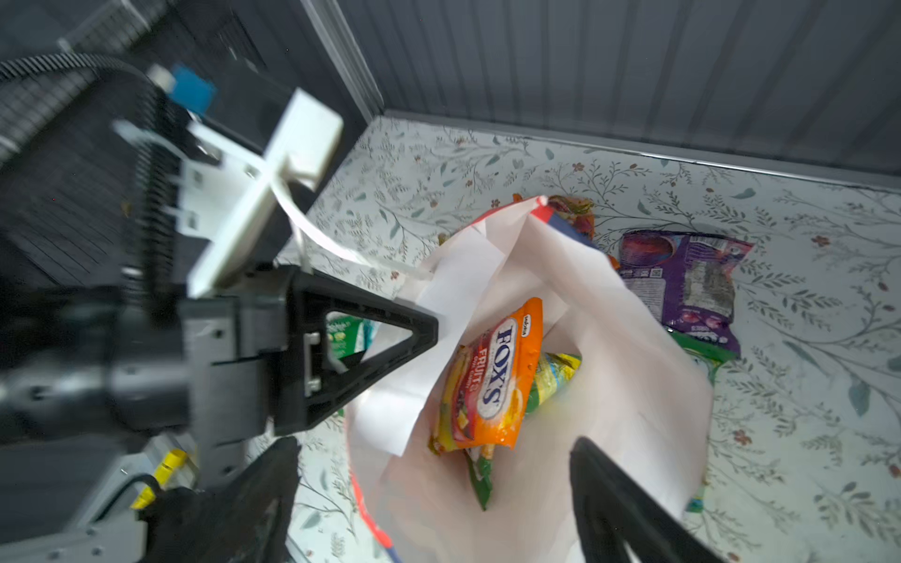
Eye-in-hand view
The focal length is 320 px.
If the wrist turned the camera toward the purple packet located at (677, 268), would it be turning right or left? Right
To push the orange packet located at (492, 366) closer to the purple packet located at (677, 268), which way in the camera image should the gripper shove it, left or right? Right
